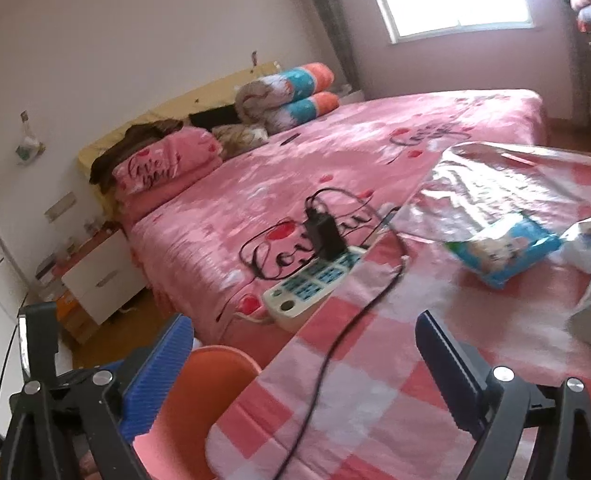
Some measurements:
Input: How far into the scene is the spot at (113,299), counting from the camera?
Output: roughly 149.4 cm
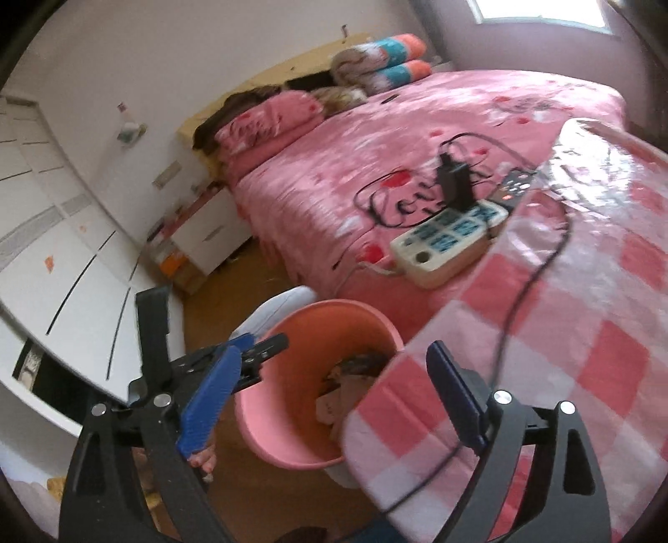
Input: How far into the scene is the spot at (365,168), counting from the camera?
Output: roughly 65.5 cm
